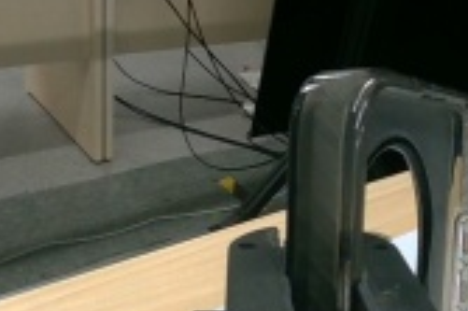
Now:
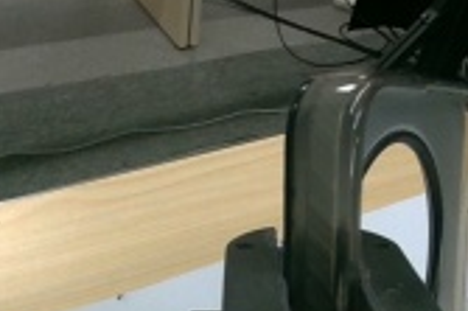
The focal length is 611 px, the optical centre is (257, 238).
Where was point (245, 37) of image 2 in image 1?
[156, 148]
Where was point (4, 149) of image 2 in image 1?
out of view
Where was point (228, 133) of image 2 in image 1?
[142, 238]
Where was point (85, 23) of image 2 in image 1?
[4, 144]
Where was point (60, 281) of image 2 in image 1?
out of view
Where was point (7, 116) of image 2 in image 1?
out of view
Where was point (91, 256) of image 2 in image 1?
out of view
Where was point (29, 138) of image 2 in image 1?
out of view
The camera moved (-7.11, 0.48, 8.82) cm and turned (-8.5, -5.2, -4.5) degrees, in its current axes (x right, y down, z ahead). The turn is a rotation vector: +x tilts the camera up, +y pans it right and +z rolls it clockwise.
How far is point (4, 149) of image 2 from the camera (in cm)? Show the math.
In image 1: out of view, so can't triangulate
Depth by eye ≈ 132.0 cm
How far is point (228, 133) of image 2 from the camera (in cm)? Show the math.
In image 1: (142, 238)
Lens distortion: small
With the camera's turn undone = (142, 238) rotated by (8.5, 5.2, 4.5) degrees = (202, 140)
Parallax in x = 202 − 228 = -26 px
Pixels from centre = 202 − 257 = -55 px
Depth = (focal length × move right − pixels from centre × move ahead) ÷ parallax = (611 × (-7.11) − (-55) × 8.82) ÷ (-26) = (-4344.21 − (-485.1)) ÷ (-26) = -3859.11 ÷ (-26) = 148.4 cm
